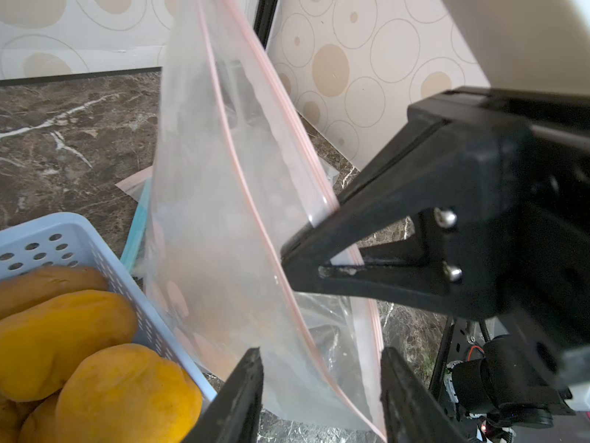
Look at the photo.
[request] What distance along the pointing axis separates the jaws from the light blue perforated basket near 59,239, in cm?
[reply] Around 12.6 cm.
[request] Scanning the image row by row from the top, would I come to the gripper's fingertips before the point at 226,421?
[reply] Yes.
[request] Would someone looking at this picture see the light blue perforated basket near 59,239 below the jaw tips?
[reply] No.
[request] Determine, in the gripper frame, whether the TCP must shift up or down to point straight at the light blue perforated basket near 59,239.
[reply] Down.
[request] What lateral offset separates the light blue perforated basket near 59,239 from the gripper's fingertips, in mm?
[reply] Left: 231 mm.
